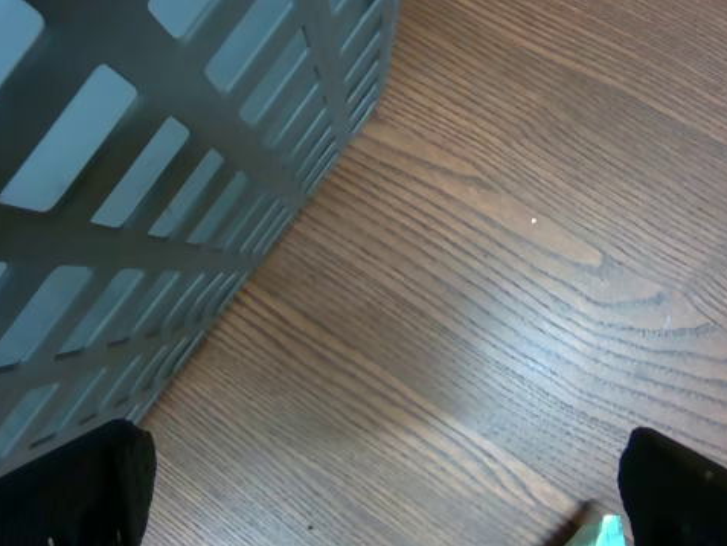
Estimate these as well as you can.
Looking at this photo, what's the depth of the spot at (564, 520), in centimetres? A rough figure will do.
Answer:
27 cm
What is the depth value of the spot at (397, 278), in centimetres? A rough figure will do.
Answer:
28 cm
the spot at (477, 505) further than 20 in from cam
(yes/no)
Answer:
no
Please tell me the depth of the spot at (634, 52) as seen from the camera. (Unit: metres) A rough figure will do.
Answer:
0.28 m
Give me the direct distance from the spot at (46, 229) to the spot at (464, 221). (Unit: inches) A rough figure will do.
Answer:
9 in
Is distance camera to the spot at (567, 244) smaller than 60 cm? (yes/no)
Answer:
yes
